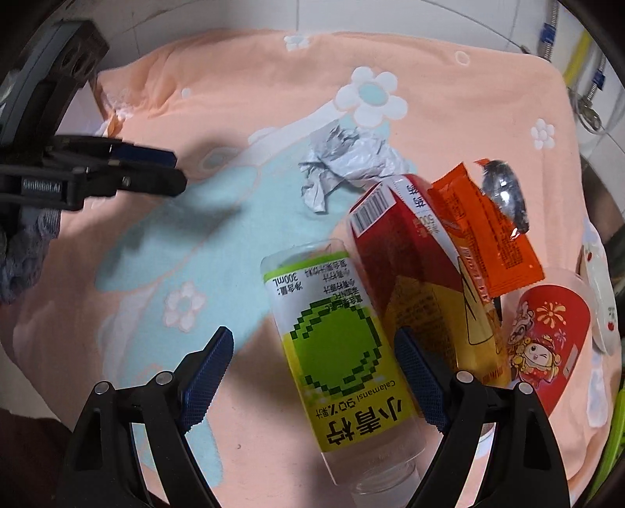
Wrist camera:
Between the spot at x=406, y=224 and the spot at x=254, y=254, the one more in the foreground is the spot at x=406, y=224.
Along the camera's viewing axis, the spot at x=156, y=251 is 7.2 inches out.
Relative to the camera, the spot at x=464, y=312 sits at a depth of 3.8 inches.
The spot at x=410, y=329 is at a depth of 4.0 inches.
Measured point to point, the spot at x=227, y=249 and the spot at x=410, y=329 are 5.8 inches apart.
